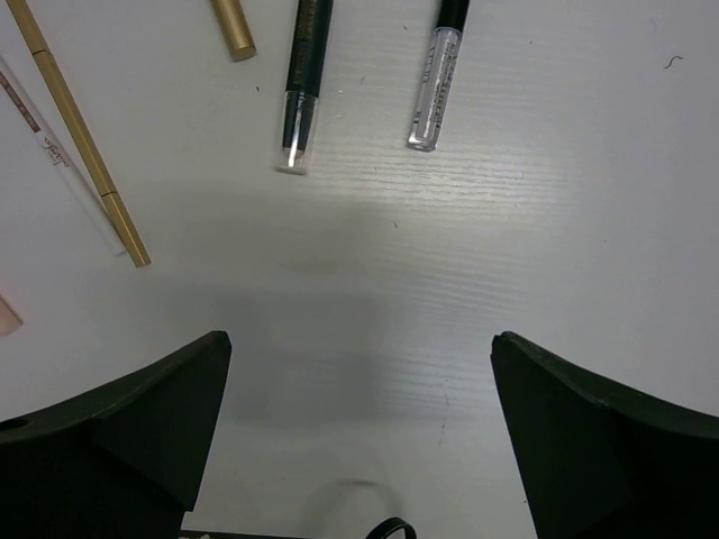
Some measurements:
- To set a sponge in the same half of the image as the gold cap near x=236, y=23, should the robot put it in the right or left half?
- Left
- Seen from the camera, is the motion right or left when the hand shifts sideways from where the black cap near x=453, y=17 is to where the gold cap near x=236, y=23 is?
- Left
